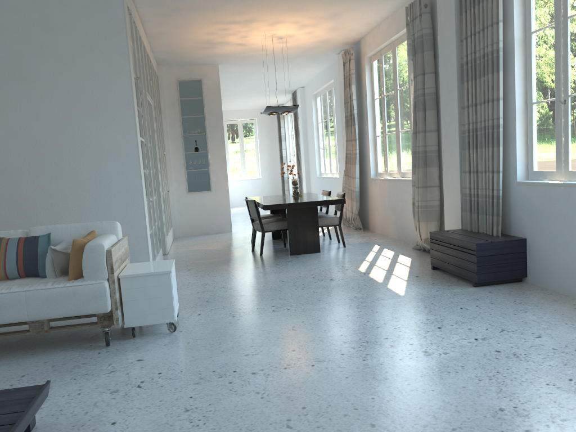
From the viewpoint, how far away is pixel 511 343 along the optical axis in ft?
10.2

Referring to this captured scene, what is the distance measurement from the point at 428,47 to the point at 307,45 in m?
3.19

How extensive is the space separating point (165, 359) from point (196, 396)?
0.65 metres

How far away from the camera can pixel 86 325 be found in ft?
11.9

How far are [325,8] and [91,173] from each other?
12.2 feet

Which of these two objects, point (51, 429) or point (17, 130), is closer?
point (51, 429)

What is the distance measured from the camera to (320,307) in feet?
13.8

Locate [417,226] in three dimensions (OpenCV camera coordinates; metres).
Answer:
(1.59, 0.05, 6.11)

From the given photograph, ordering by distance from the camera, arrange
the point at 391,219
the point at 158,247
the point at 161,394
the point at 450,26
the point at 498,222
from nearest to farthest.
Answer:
the point at 161,394, the point at 498,222, the point at 450,26, the point at 158,247, the point at 391,219

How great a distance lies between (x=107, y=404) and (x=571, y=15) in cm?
428

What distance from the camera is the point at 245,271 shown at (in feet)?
19.4

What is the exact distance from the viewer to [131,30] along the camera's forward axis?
544 centimetres

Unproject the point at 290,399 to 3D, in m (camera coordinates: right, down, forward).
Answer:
(0.01, 0.92, 2.58)

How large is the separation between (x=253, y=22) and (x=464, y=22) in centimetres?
306

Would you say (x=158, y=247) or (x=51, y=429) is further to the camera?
(x=158, y=247)

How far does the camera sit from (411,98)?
685cm

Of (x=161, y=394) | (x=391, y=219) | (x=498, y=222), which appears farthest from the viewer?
(x=391, y=219)

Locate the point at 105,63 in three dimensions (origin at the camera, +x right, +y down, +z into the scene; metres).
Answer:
(-1.80, -1.57, 4.92)

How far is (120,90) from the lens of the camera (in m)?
4.97

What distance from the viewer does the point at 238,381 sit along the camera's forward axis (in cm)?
285

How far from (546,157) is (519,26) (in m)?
1.20

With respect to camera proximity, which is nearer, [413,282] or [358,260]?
[413,282]

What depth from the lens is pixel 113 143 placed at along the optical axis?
500cm
